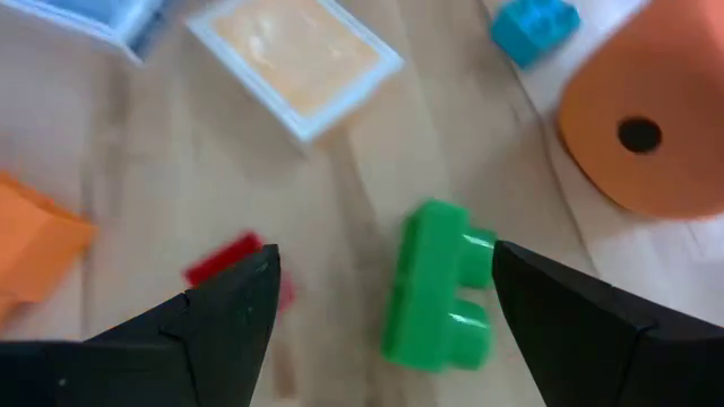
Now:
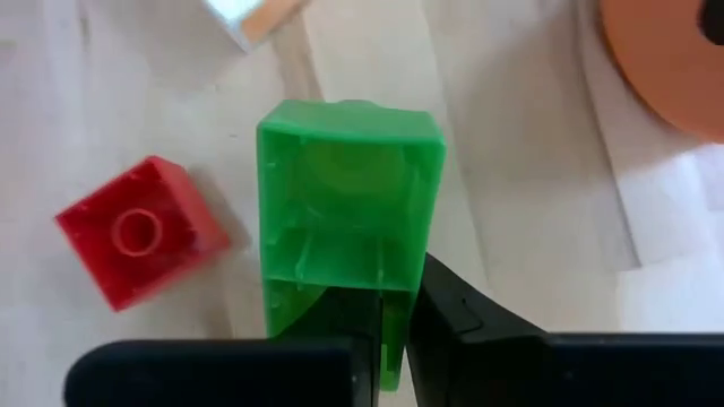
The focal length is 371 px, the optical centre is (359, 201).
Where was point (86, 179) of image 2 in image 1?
[191, 248]
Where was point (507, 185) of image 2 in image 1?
hidden
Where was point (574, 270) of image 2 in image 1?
hidden
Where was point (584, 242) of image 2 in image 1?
hidden
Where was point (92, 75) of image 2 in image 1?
[201, 175]
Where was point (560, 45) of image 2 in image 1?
[534, 151]
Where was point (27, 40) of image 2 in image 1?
[160, 152]
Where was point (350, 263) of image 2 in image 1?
moved
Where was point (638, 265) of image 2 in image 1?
hidden
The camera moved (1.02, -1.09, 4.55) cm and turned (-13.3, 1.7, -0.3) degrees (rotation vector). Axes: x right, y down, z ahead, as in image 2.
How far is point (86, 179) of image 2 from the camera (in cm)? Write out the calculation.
In image 1: (191, 248)
Lens distortion: small
With the camera's turn undone = (191, 248) rotated by (13.3, -1.7, 0.3) degrees = (178, 161)
Parallax in x = 178 - 86 = 92 px
Pixels from centre = 178 - 359 = -181 px
Depth = (focal length × move right - pixels from centre × move ahead) / parallax = (371 × 1.02 - (-181) × 4.55) / 92 = (378.42 - (-823.55)) / 92 = 1201.97 / 92 = 13.1 cm
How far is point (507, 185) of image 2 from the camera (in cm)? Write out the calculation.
In image 1: hidden, so can't triangulate
Depth by eye ≈ 13.5 cm
